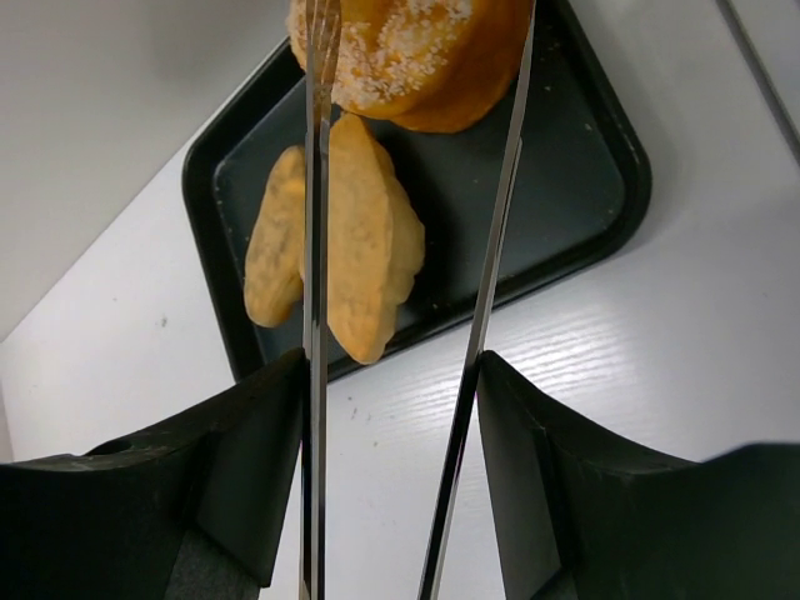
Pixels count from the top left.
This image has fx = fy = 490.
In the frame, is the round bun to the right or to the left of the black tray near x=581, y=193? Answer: left
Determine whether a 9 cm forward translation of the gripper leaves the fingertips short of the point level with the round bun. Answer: yes
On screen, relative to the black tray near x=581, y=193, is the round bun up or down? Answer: up
